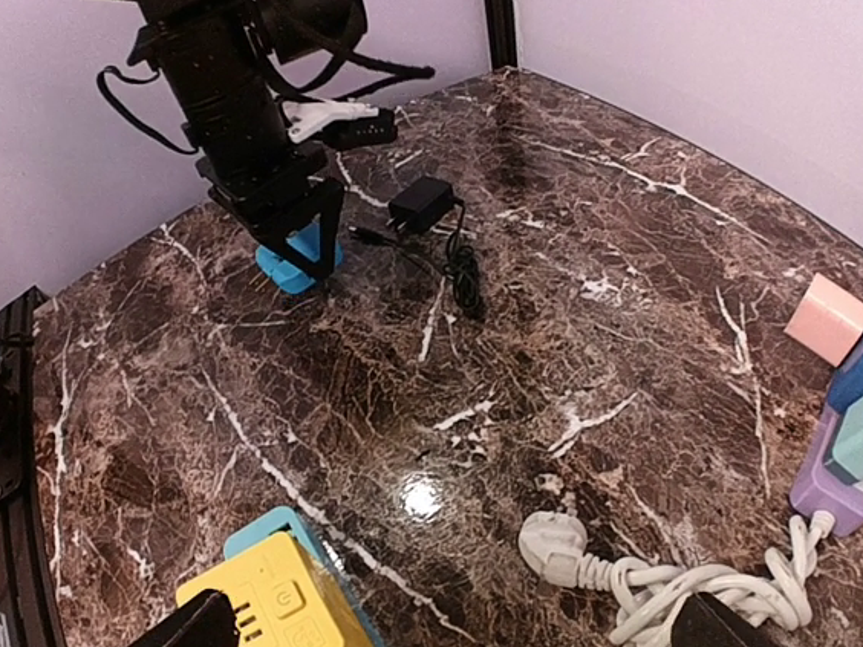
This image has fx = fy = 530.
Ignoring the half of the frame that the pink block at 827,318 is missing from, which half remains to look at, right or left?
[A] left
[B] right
[B]
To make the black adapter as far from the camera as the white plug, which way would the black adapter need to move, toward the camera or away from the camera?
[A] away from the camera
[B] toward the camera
[B]
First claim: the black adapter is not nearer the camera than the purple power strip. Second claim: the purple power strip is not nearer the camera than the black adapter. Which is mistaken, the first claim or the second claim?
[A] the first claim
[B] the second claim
[B]
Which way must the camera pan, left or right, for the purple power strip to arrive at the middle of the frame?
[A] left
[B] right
[B]
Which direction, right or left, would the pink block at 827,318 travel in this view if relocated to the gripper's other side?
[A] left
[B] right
[A]
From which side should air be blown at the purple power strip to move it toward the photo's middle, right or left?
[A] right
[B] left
[A]
